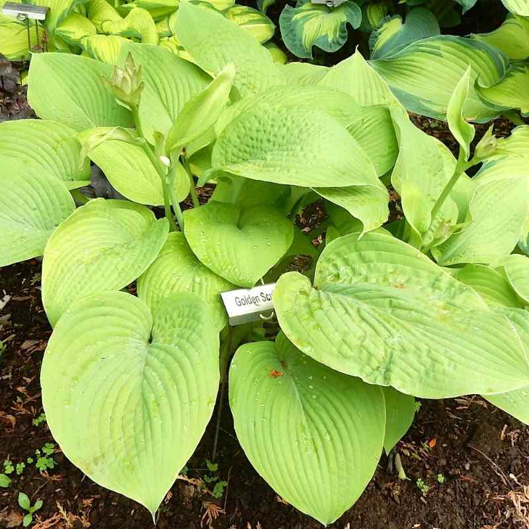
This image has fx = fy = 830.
> Looking at the picture, what's the actual width of the chartreuse hosta leaf at pixel (131, 389)?
20.7 cm
> Looking at the picture, what's the actual width of the flower bud at pixel (126, 82)?
4.6 cm
> Compute the depth of the small weed seedling at pixel (214, 479) in camera coordinates.
123.3 cm
